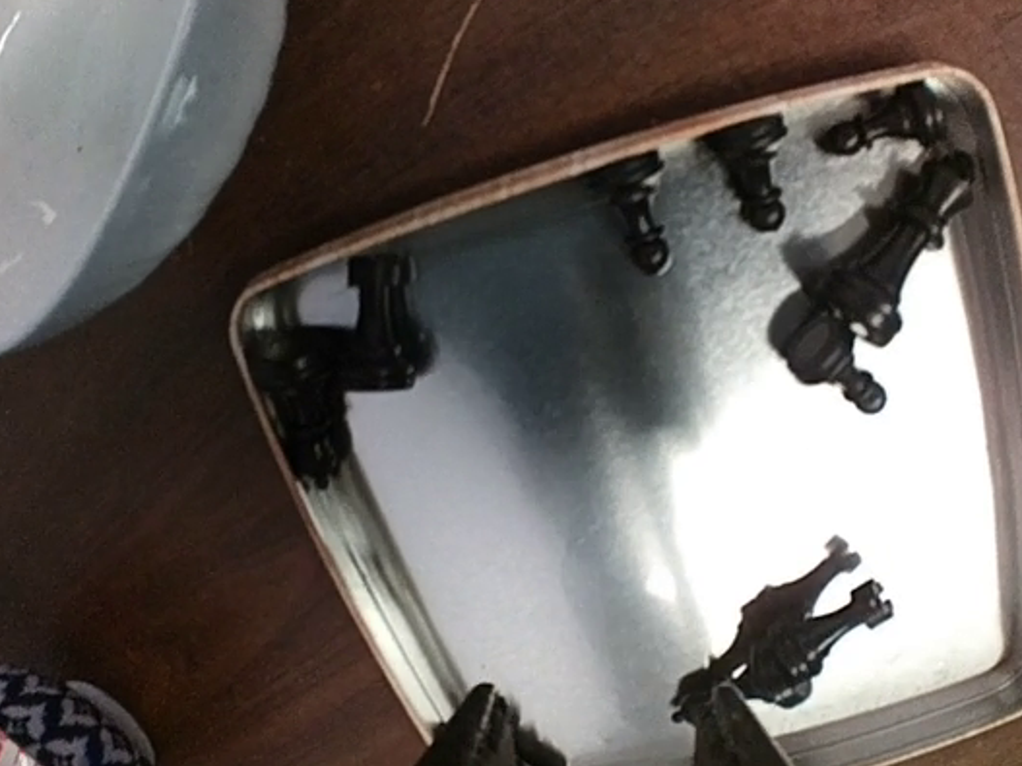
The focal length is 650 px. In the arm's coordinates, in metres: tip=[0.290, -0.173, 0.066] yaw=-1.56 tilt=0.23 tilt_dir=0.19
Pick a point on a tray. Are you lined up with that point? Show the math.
Tray: pixel (551, 524)
Spot straight below the gripper: (614, 554)
Error right in the image ≈ -0.014 m
Error up in the image ≈ 0.008 m
Image right, in the arm's axes = (cos(yaw), sin(yaw)) = (cos(-1.56), sin(-1.56)) = (0.011, -1.000)
Image up, in the arm's axes = (-sin(yaw), cos(yaw)) = (1.000, 0.011)
Move = error right × image right + error up × image up = -0.014 × (0.011, -1.000) + 0.008 × (1.000, 0.011) = (0.008, 0.014) m
New position = tip + move = (0.290, -0.173) + (0.008, 0.014) = (0.298, -0.159) m
Distance to move = √(0.008² + 0.014²) = 0.016 m
Lined up (within 0.02 m)? 0.016 < 0.02, so yes
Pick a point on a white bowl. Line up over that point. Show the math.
White bowl: pixel (125, 14)
Spot straight below the gripper: (614, 554)
Error right in the image ≈ -0.114 m
Error up in the image ≈ 0.132 m
Image right, in the arm's axes = (cos(yaw), sin(yaw)) = (cos(-1.56), sin(-1.56)) = (0.011, -1.000)
Image up, in the arm's axes = (-sin(yaw), cos(yaw)) = (1.000, 0.011)
Move = error right × image right + error up × image up = -0.114 × (0.011, -1.000) + 0.132 × (1.000, 0.011) = (0.131, 0.115) m
New position = tip + move = (0.290, -0.173) + (0.131, 0.115) = (0.421, -0.058) m
Distance to move = √(0.131² + 0.115²) = 0.174 m
Lined up already (within 0.02 m)? 0.174 ≥ 0.02, so no
